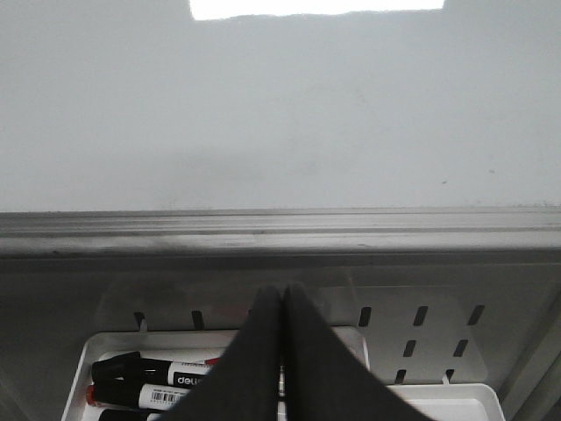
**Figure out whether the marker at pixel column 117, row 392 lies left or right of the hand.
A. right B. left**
B. left

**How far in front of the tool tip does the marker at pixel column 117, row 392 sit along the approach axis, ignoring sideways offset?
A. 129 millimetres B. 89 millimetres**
A. 129 millimetres

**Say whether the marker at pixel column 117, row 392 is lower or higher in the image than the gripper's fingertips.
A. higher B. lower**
B. lower

